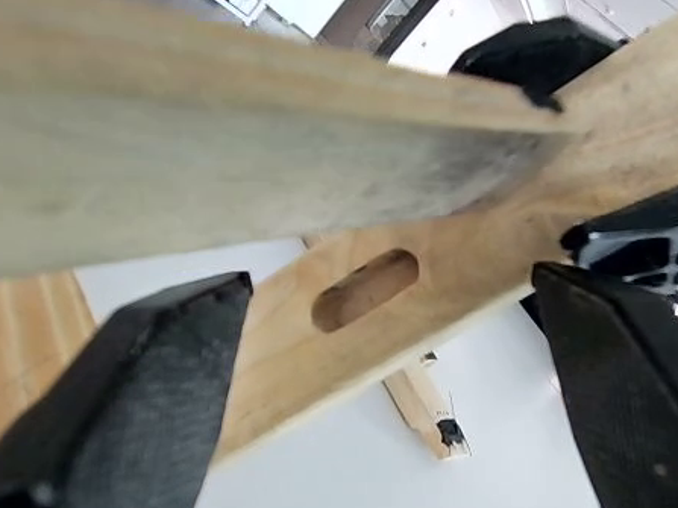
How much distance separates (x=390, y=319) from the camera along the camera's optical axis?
0.126 m

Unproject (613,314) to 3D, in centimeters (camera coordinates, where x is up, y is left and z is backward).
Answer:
(-0.9, -4.1, -6.6)

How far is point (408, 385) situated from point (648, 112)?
33.1 cm

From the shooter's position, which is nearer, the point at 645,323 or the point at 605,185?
the point at 645,323

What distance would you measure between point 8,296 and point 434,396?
339 mm

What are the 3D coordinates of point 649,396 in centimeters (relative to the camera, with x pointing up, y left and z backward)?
(-1.9, -4.0, -5.7)

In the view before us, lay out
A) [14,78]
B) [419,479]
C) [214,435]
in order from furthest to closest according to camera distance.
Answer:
1. [419,479]
2. [214,435]
3. [14,78]

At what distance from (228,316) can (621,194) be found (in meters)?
0.093

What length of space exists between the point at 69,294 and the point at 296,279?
14.4 centimetres

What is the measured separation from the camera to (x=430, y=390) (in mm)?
425

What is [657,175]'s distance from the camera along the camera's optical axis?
4.01 inches

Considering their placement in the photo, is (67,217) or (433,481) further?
(433,481)

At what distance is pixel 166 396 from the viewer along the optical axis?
6.8cm

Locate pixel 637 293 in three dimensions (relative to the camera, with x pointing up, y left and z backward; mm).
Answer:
(-6, -47, -69)

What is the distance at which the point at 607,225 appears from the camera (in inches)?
3.96

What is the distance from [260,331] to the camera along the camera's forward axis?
5.78 inches

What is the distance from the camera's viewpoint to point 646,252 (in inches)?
4.08

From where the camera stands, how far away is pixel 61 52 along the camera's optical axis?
5.0cm

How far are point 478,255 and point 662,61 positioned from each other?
0.225 feet

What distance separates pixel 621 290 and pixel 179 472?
7.4cm

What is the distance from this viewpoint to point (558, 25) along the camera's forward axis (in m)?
0.139

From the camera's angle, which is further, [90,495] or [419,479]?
[419,479]

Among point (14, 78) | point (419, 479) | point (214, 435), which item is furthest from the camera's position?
point (419, 479)
